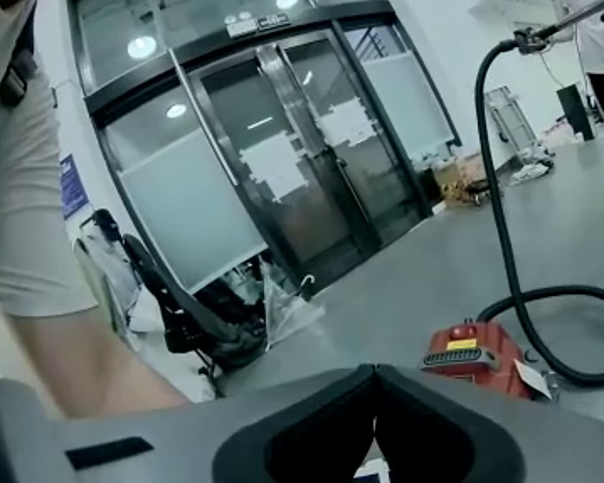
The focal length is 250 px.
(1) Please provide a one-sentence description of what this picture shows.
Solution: The picture shows a tilted view of an indoor space with a grey floor, dark-framed double doors with paper attached to them, a red machine near a black hose, various items along the wall, and part of a person's arm at the left.
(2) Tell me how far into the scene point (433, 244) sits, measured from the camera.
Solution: It's 1.93 m away.
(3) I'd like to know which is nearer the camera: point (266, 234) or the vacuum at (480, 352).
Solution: The vacuum at (480, 352), it seems.
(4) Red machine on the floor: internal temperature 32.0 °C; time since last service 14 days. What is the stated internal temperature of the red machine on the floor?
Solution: The stated internal temperature of the red machine is 32.0 °C.
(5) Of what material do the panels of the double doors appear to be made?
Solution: The panels of the double doors appear to be made of glass.
